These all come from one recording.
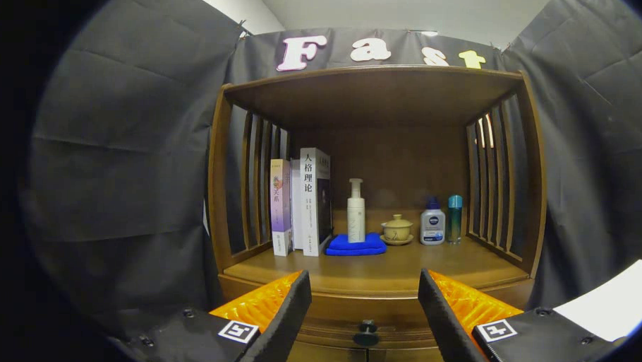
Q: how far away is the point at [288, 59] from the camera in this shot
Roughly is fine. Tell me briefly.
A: About 124 cm.
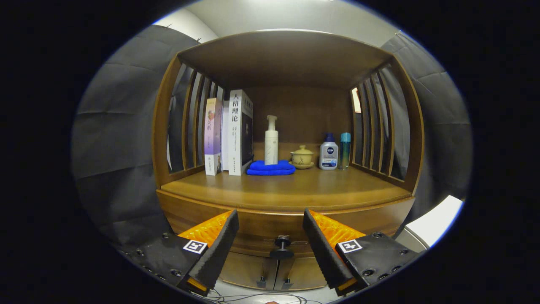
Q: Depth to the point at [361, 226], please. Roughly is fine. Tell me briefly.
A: Somewhere near 18 cm.
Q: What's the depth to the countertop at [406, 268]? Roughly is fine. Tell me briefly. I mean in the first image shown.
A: About 38 cm.
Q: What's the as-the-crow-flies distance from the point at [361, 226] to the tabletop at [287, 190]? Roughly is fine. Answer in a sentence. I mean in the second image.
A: They're about 17 cm apart.
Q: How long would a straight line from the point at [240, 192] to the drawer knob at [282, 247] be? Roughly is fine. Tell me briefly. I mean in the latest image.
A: ~14 cm
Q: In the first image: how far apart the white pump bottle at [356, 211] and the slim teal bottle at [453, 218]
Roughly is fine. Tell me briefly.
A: ~25 cm
